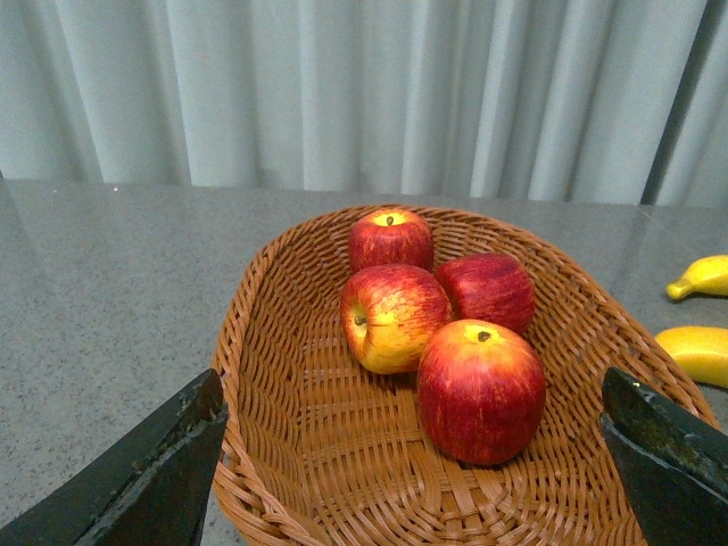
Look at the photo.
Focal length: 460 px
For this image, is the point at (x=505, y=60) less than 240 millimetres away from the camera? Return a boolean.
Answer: False
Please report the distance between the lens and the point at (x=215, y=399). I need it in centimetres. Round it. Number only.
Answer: 9
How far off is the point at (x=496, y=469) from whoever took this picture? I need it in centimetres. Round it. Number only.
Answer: 24
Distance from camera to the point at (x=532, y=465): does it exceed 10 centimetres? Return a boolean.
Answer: True
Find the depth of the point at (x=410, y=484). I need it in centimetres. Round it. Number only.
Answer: 23
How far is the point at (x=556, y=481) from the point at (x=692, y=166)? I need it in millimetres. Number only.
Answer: 586
